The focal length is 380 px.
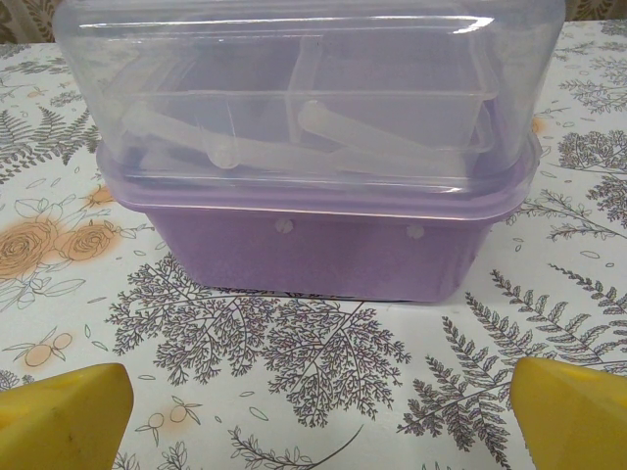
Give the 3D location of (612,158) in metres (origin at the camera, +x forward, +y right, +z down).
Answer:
(0.234, 0.183, -0.047)

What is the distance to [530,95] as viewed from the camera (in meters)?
0.104

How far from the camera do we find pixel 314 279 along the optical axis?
0.560 ft

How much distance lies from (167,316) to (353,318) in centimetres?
8.9

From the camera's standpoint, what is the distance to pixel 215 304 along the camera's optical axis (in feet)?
0.613

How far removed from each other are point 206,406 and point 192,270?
0.059 m

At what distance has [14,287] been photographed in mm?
201

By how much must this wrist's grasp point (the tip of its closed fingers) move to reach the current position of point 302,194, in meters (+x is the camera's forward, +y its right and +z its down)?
(0.034, -0.006, -0.049)

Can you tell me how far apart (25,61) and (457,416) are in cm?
47.8

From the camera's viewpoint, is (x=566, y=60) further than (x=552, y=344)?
Yes

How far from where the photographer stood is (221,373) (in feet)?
0.540

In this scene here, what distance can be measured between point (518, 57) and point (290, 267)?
110 millimetres

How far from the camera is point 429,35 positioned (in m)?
0.093

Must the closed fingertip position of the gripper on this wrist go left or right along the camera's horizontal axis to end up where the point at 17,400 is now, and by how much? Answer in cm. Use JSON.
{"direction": "left", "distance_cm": 5.8}

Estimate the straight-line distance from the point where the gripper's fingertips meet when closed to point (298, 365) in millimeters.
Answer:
75

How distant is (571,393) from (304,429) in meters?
0.103

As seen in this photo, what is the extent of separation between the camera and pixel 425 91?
0.102 m

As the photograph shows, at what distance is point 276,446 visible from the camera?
145 millimetres

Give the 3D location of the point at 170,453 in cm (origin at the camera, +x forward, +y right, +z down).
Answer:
(14.6, -5.6, 8.4)

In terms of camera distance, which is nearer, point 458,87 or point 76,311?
point 458,87

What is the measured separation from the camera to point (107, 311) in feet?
0.616

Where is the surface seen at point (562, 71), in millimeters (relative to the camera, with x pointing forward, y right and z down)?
(300, 196, -129)

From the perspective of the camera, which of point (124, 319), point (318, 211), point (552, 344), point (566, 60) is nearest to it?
point (318, 211)

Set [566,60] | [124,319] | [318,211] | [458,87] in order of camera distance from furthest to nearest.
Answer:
[566,60] → [124,319] → [318,211] → [458,87]

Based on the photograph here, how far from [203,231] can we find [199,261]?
25 mm

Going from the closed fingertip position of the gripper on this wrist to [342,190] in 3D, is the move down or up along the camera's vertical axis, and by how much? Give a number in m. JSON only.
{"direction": "up", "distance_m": 0.050}
